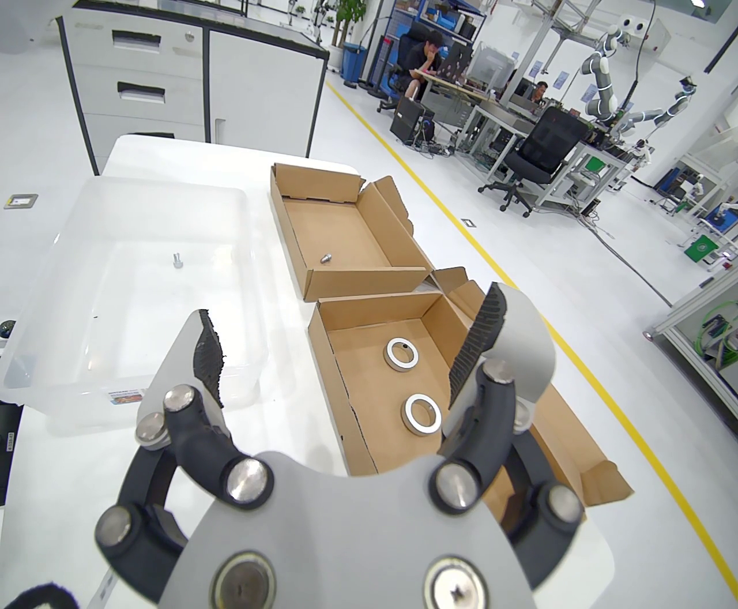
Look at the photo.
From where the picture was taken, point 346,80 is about 462.5 cm away.
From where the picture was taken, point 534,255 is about 251.1 cm away.
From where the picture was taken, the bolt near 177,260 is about 40.0 cm away.
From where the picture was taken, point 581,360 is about 174.9 cm away.
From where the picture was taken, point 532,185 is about 339.0 cm away.
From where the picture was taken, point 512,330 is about 8.5 cm away.
